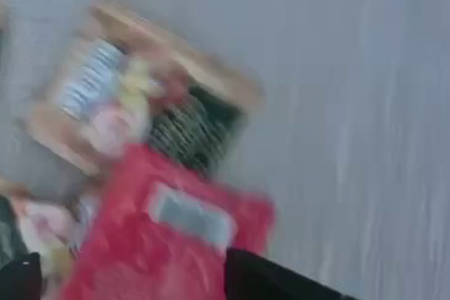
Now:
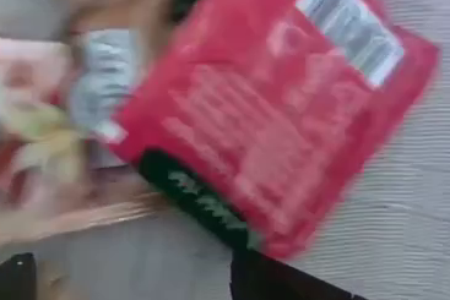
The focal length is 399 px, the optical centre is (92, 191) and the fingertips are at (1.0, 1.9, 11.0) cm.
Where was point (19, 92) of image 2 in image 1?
[41, 232]
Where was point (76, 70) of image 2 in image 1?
[74, 223]
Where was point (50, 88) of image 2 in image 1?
[59, 232]
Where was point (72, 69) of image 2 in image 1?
[72, 223]
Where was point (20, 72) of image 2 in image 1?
[42, 222]
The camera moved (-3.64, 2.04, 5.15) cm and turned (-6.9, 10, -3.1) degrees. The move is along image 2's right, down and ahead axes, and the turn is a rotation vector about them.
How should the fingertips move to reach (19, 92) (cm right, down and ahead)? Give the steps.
In image 1: (41, 232)
Lens distortion: small
Corrected for the turn = (41, 232) rotated by (6.9, -10, 3.1) degrees = (-33, 180)
Parallax in y = 180 - 92 = 88 px
Pixels from centre = 180 - 191 = -11 px
Depth = (focal length * move down - pixels from centre * move ahead) / parallax = (399 * 2.04 - (-11) * 5.15) / 88 = (813.96 - (-56.65)) / 88 = 870.61 / 88 = 9.9 cm
Right of the camera = (x - centre x) * depth / focal length = (19 - 92) * 9.9 / 399 = -1.8 cm
Down from the camera = (y - centre y) * depth / focal length = (92 - 191) * 9.9 / 399 = -2.5 cm
From the fingertips = (right, down, depth) - fingertips = (-1.8, -2.5, 9.9) - (1.0, 1.9, 11.0) = (-2.8, -4.4, -1.1) cm
Between the fingers? no
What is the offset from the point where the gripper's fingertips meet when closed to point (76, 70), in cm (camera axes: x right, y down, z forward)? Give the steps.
In image 1: (74, 223)
Lens distortion: small
Corrected for the turn = (74, 223) rotated by (6.9, -10, 3.1) degrees = (3, 172)
Parallax in y = 172 - 70 = 102 px
Pixels from centre = 172 - 191 = -19 px
Depth = (focal length * move down - pixels from centre * move ahead) / parallax = (399 * 2.04 - (-19) * 5.15) / 102 = (813.96 - (-97.85)) / 102 = 911.81 / 102 = 8.9 cm
Right of the camera = (x - centre x) * depth / focal length = (76 - 92) * 8.9 / 399 = -0.4 cm
Down from the camera = (y - centre y) * depth / focal length = (70 - 191) * 8.9 / 399 = -2.7 cm
From the fingertips = (right, down, depth) - fingertips = (-0.4, -2.7, 8.9) - (1.0, 1.9, 11.0) = (-1.4, -4.6, -2.1) cm
Between the fingers? no
